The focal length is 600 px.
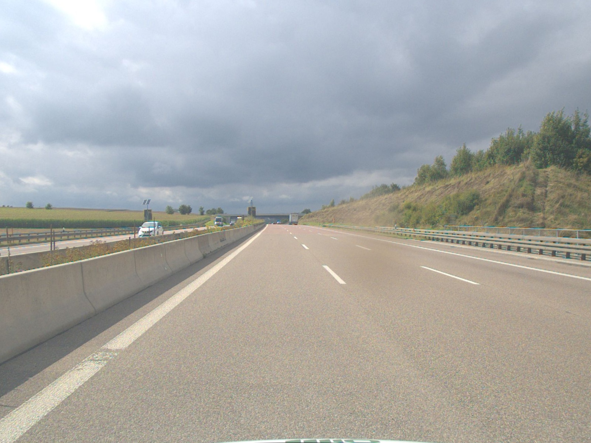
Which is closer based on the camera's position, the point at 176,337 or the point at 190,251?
the point at 176,337

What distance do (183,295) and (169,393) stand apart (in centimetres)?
691

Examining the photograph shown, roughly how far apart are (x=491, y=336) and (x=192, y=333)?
4.08 meters

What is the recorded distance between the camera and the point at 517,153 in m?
74.0

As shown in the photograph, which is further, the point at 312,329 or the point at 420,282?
the point at 420,282

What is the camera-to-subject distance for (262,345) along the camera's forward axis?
7.39 meters

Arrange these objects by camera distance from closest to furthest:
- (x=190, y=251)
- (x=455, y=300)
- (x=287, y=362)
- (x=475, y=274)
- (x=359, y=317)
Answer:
1. (x=287, y=362)
2. (x=359, y=317)
3. (x=455, y=300)
4. (x=475, y=274)
5. (x=190, y=251)

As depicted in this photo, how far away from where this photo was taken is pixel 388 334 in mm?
8056

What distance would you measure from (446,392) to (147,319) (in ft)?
16.8

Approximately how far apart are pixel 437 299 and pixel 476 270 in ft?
27.3

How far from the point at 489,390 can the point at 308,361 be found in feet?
6.36

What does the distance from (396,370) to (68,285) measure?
5.10 metres

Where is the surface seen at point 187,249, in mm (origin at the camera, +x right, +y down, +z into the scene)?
(-3634, 893, 20134)

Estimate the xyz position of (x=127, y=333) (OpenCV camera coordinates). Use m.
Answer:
(-2.24, 1.43, 8.02)

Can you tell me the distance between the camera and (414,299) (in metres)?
12.0

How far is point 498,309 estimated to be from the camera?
35.3ft

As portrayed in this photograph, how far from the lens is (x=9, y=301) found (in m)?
6.79

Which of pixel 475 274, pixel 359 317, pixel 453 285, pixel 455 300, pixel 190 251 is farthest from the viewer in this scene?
pixel 190 251

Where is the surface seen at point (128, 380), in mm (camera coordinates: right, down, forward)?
(-1598, 1446, 5724)

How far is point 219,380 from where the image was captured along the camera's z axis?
5.74 m

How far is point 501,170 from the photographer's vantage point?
69.6m

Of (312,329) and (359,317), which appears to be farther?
(359,317)

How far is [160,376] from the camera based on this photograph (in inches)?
231
